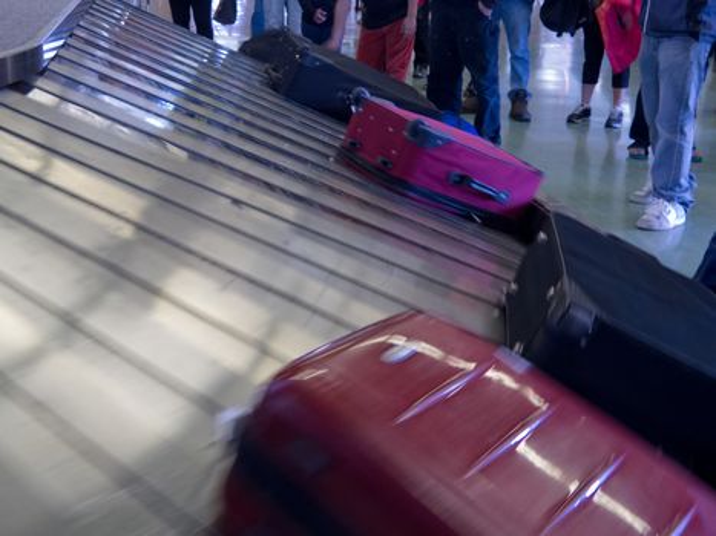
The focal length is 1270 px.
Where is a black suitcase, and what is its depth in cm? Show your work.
Pixel: (327, 75)
Edge pixels: (241, 48), (439, 114)
Apparent size = sqrt((439 - 241)^2 + (114 - 48)^2) = 209 px
Physical size: about 77.5 cm
Depth = focal length * physical size / apparent size = 1270 * 77.5 / 209 = 470.9 cm
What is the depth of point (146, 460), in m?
2.569
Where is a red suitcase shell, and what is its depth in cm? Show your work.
Pixel: (439, 161)
Edge pixels: (348, 124), (532, 198)
Apparent size = sqrt((532 - 348)^2 + (198 - 124)^2) = 198 px
Physical size: about 60.4 cm
Depth = focal length * physical size / apparent size = 1270 * 60.4 / 198 = 387.4 cm
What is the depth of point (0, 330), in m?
2.692
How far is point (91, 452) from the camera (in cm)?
255.5
